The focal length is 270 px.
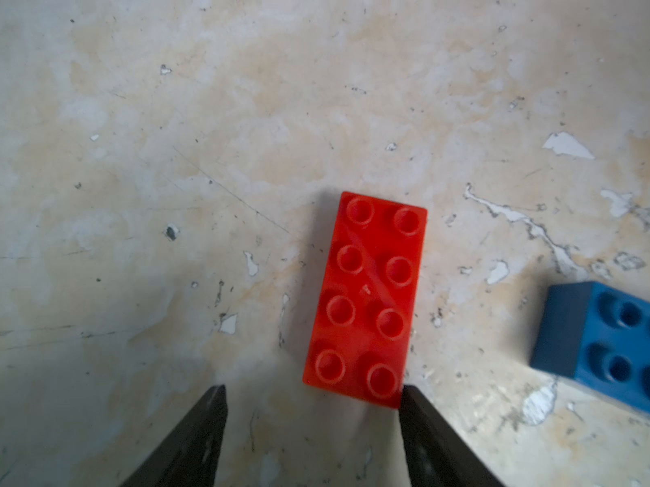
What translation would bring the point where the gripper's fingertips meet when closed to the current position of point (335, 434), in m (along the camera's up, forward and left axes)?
(-0.015, 0.006, -0.007)

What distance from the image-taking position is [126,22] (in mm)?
146

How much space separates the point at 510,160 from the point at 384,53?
0.077 metres

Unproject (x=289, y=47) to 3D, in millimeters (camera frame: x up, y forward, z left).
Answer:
(94, 139, 18)

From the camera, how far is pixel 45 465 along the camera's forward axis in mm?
100

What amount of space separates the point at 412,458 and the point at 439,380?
28mm

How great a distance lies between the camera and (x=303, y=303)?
111 mm

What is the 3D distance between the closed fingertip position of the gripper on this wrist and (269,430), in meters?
0.024

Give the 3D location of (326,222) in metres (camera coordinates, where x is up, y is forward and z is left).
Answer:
(0.008, 0.118, 0.000)

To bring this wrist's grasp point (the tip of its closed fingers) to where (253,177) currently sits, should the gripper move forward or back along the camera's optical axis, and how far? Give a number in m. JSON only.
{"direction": "forward", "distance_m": 0.029}

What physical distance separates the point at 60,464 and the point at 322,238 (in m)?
0.130

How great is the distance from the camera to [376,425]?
0.332 feet

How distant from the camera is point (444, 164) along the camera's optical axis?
0.123 metres

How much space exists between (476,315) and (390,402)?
0.049 m

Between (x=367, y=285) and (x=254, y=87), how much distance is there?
0.352ft

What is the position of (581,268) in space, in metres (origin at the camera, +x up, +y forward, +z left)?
(-0.009, 0.112, -0.102)

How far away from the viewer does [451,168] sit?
0.122 metres

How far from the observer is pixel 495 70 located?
0.133 m

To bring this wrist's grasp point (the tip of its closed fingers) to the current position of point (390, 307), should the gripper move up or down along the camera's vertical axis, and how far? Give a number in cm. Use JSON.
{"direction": "up", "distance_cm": 3.1}

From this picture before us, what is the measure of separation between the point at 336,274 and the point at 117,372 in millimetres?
96

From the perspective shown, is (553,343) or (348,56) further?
(348,56)

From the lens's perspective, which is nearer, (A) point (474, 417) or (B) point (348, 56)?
(A) point (474, 417)

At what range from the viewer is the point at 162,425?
0.102 m

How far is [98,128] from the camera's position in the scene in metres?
0.132

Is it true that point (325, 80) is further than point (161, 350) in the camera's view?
Yes
